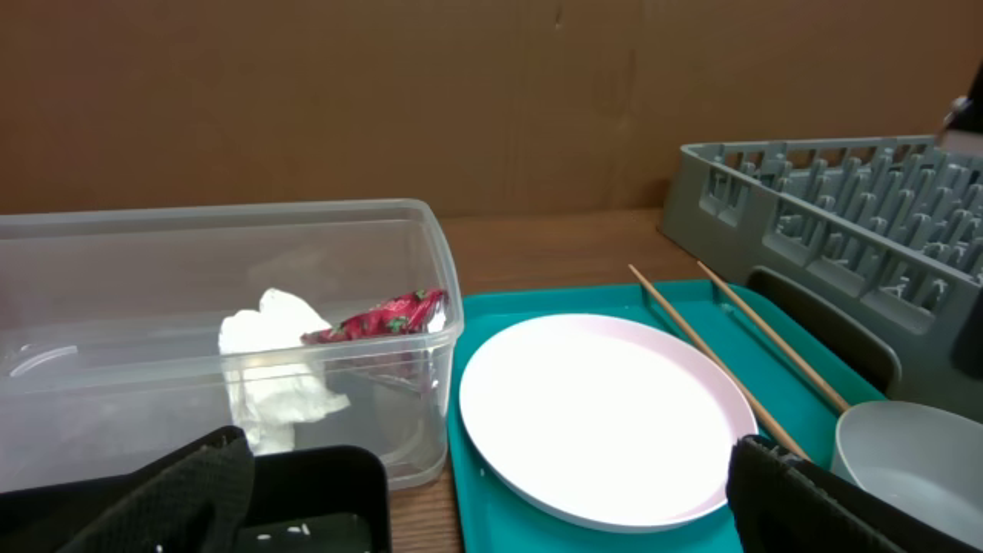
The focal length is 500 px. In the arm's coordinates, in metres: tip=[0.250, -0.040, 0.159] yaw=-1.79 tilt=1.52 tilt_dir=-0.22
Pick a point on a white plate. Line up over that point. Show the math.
White plate: at (605, 415)
Going straight down, the gripper lands: below the image
Offset right in the image ≈ 0.084 m
Offset up in the image ≈ 0.180 m
Image right, in the arm's axes = (cos(yaw), sin(yaw)) = (cos(-1.79), sin(-1.79)) = (-0.217, -0.976)
Image up, in the arm's axes = (-sin(yaw), cos(yaw)) = (0.976, -0.217)
Move = offset right × image right + offset up × image up = 0.084 × (-0.217, -0.976) + 0.180 × (0.976, -0.217) = (0.157, -0.121) m
Goal = tip + move = (0.250, -0.040) + (0.157, -0.121) = (0.407, -0.161) m
Distance to move = √(0.157² + (-0.121)²) = 0.198 m
Lined up already (within 0.02 m)? 0.198 ≥ 0.02, so no
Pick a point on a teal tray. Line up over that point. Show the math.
Teal tray: at (507, 527)
Going straight down, the gripper lands: below the image
Offset right in the image ≈ 0.017 m
Offset up in the image ≈ 0.099 m
Image right, in the arm's axes = (cos(yaw), sin(yaw)) = (cos(-1.79), sin(-1.79)) = (-0.217, -0.976)
Image up, in the arm's axes = (-sin(yaw), cos(yaw)) = (0.976, -0.217)
Move = offset right × image right + offset up × image up = 0.017 × (-0.217, -0.976) + 0.099 × (0.976, -0.217) = (0.093, -0.038) m
Goal = tip + move = (0.250, -0.040) + (0.093, -0.038) = (0.343, -0.078) m
Distance to move = √(0.093² + (-0.038)²) = 0.100 m
Lined up already (within 0.02 m)? 0.100 ≥ 0.02, so no
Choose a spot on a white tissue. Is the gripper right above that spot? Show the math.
White tissue: at (281, 397)
Going straight down, the gripper lands: below the image
Offset right in the image ≈ -0.096 m
Offset up in the image ≈ 0.113 m
Image right, in the arm's axes = (cos(yaw), sin(yaw)) = (cos(-1.79), sin(-1.79)) = (-0.217, -0.976)
Image up, in the arm's axes = (-sin(yaw), cos(yaw)) = (0.976, -0.217)
Move = offset right × image right + offset up × image up = -0.096 × (-0.217, -0.976) + 0.113 × (0.976, -0.217) = (0.131, 0.069) m
Goal = tip + move = (0.250, -0.040) + (0.131, 0.069) = (0.381, 0.029) m
Distance to move = √(0.131² + 0.069²) = 0.148 m
Lined up (within 0.02 m)? 0.148 ≥ 0.02, so no
